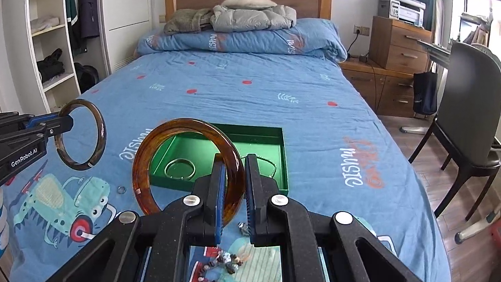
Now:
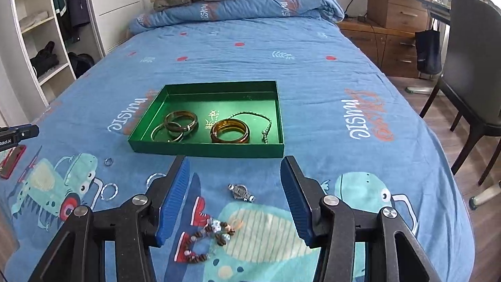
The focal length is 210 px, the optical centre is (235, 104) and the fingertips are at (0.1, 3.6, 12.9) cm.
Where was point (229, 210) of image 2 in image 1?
[238, 244]
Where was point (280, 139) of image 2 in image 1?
[284, 185]
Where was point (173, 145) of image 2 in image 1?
[186, 182]
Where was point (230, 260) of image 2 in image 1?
out of view
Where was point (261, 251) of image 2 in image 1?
[265, 279]
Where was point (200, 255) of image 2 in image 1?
[212, 281]
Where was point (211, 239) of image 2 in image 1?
[222, 268]
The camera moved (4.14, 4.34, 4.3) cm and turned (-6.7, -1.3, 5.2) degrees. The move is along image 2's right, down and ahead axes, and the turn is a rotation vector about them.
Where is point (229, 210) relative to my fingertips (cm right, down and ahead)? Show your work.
Match in image 1: (238, 244)
Lens distortion: too large to triangulate
Depth ≈ 28.4 cm
Right of the camera ≈ -0.9 cm
Down from the camera ≈ 15.7 cm
From the fingertips = (right, down, depth) - fingertips = (-0.9, 15.7, 28.4) - (0.1, 3.6, 12.9) = (-1.0, 12.1, 15.5) cm
Between the fingers? no
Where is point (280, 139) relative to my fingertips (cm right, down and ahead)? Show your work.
Match in image 1: (284, 185)
Lens distortion: too large to triangulate
Depth ≈ 37.8 cm
Right of the camera ≈ 8.3 cm
Down from the camera ≈ 6.5 cm
From the fingertips = (right, down, depth) - fingertips = (8.3, 6.5, 37.8) - (0.1, 3.6, 12.9) = (8.2, 2.9, 24.9) cm
Between the fingers? no
